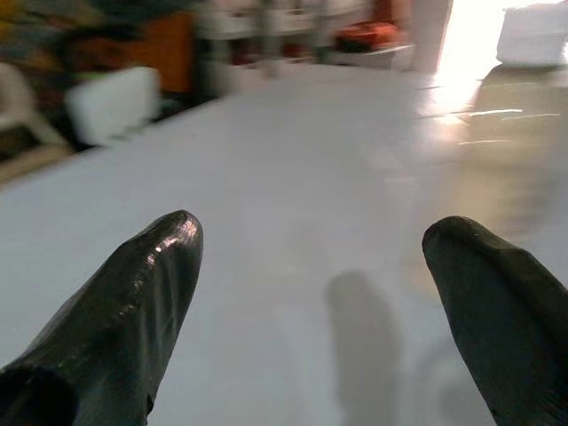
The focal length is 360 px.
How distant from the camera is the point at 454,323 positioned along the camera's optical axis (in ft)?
0.285

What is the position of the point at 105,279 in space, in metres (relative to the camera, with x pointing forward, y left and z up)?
(0.066, 0.033, -0.013)

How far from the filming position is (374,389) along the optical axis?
0.144m

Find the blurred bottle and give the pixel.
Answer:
(519,98)

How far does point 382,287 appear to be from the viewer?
0.188 meters

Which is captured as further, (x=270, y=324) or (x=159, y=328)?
(x=270, y=324)

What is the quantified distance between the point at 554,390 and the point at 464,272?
1.08 inches

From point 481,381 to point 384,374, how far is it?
0.078 metres

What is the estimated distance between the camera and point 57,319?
0.199ft

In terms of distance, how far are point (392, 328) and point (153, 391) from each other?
0.122 m

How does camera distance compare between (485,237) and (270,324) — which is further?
(270,324)

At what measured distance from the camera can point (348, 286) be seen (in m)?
0.190

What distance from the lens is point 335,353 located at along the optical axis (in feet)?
0.518

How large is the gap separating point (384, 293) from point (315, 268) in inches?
1.58

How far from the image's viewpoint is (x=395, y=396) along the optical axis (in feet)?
0.461

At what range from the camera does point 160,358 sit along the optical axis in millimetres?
74

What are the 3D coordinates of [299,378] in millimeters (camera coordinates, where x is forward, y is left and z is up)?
(149, -6, -71)

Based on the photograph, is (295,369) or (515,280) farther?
(295,369)
